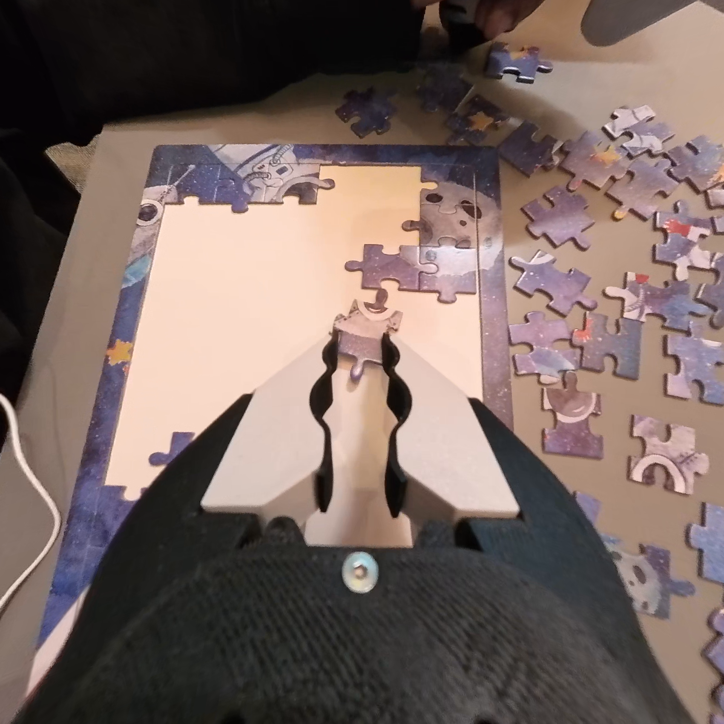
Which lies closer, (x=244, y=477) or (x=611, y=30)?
(x=244, y=477)

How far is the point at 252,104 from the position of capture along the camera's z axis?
0.200m

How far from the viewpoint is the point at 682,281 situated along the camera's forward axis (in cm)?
16.1

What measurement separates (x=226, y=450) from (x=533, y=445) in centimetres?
13.9

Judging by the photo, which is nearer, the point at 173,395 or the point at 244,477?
the point at 244,477

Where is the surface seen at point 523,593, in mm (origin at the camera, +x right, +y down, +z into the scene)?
(25, 36, 47)

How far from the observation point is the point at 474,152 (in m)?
0.185

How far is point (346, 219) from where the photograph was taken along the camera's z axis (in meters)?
0.179

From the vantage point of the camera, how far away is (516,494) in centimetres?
6.6

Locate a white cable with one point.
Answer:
[57,521]

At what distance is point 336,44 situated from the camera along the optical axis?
183 millimetres

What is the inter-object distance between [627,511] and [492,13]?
0.259 metres

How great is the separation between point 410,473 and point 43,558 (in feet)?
0.630

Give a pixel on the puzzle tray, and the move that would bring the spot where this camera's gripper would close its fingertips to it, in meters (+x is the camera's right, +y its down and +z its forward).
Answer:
[495, 313], offset (0.071, -0.011, 0.010)

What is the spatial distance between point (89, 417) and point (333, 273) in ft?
0.492

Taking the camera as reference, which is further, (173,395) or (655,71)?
(655,71)

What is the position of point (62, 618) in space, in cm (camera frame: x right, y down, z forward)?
(-13.7, 11.7, 13.9)

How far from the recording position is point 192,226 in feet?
0.598

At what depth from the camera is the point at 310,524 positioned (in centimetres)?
14.3
